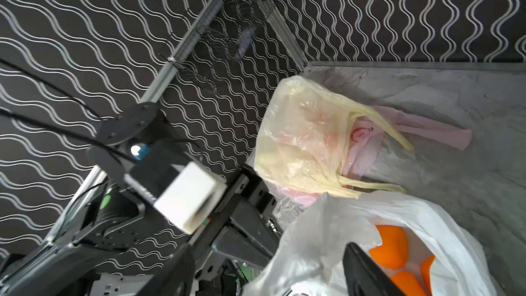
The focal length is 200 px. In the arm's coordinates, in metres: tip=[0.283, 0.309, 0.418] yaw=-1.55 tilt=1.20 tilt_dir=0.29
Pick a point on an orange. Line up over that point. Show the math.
Orange: pixel (390, 255)
Going straight down, the gripper lands at: (397, 293)
Offset right in the image ≈ 0.014 m (measured parallel to the ground, though from here the point appears left of the landing spot)
Offset up in the image ≈ 0.051 m
Image right, in the arm's axes = (cos(yaw), sin(yaw)) = (cos(-1.55), sin(-1.55)) = (0.021, -1.000)
Image up, in the arm's axes = (-sin(yaw), cos(yaw)) = (1.000, 0.021)
Move = offset right * image right + offset up * image up = 0.014 * (0.021, -1.000) + 0.051 * (1.000, 0.021) = (0.051, -0.013) m
New position = tip + move = (0.283, 0.309) + (0.051, -0.013) = (0.334, 0.296) m
Length of the move = sqrt(0.051^2 + (-0.013)^2) = 0.053 m
Lined up already (within 0.02 m)? 0.053 >= 0.02, so no
